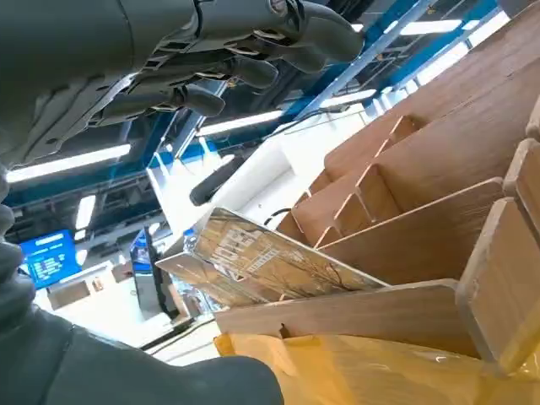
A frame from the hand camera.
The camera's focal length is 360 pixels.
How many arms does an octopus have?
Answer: An octopus has eight arms.
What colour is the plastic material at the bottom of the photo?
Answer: It is a yellow-orange colour.
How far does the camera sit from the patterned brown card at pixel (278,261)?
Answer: It's roughly 0.121 meters from the lens.
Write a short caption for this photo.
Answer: A dark robotic hand reaches over a wooden organiser holding a notebook in a brightly lit indoor space.
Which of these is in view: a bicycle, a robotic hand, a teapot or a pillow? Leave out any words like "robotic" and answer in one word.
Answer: Hand
